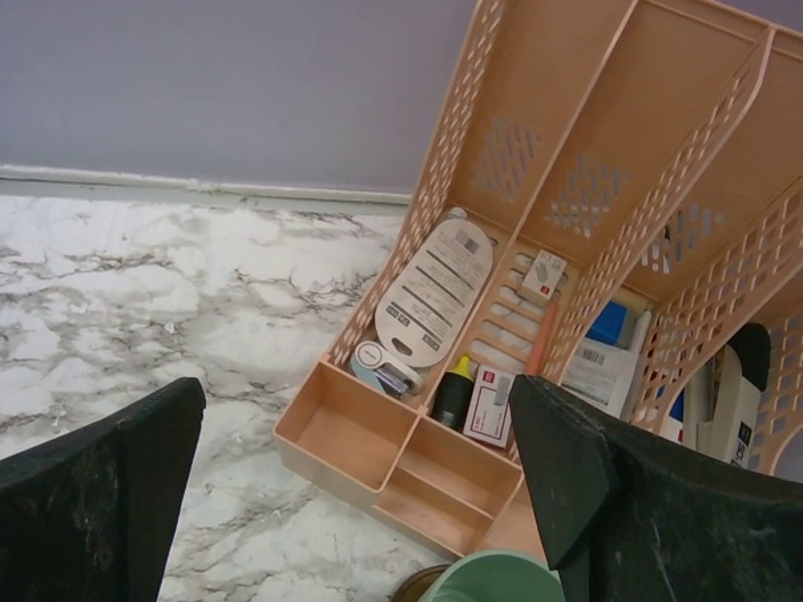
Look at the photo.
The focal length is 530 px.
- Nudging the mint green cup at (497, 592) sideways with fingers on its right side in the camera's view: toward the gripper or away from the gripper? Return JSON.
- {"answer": "toward the gripper"}
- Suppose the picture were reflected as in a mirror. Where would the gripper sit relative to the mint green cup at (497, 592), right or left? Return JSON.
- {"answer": "right"}
